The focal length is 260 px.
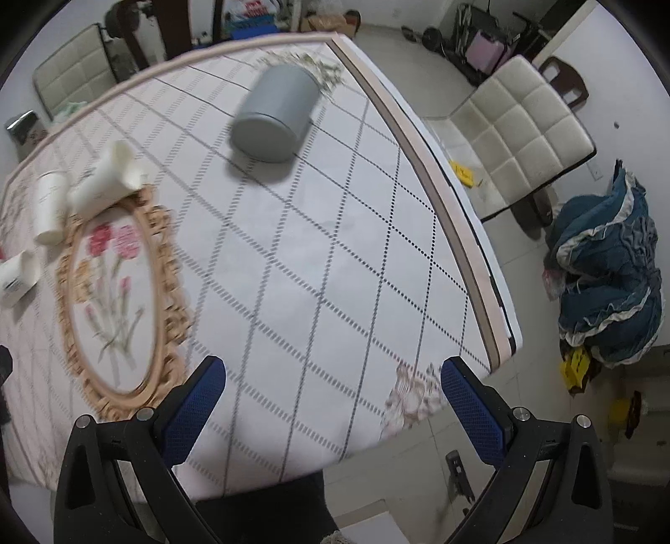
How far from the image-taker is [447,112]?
1.388 meters

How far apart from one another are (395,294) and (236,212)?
189mm

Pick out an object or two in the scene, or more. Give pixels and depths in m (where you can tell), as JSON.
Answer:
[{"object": "table", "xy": [349, 223], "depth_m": 0.273}, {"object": "blue garment", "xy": [611, 268]}]

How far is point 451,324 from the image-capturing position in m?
0.272

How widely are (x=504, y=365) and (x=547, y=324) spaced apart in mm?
493

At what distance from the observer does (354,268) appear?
26.5 centimetres

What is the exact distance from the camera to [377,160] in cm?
29.8

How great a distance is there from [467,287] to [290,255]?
8.31 inches

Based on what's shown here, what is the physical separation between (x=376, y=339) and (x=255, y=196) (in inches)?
7.78

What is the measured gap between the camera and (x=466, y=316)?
10.95 inches

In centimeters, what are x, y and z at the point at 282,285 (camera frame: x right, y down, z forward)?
(-4.9, 0.2, 24.8)

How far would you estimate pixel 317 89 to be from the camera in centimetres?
24.2

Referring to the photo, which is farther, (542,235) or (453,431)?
(542,235)

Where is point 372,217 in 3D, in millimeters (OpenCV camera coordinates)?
(44, -74, 280)

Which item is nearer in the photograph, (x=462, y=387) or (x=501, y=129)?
(x=462, y=387)

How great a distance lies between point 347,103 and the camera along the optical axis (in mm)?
313

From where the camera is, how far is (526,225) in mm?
1278

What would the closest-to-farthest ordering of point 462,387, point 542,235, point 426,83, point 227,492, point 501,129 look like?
point 462,387, point 227,492, point 501,129, point 542,235, point 426,83
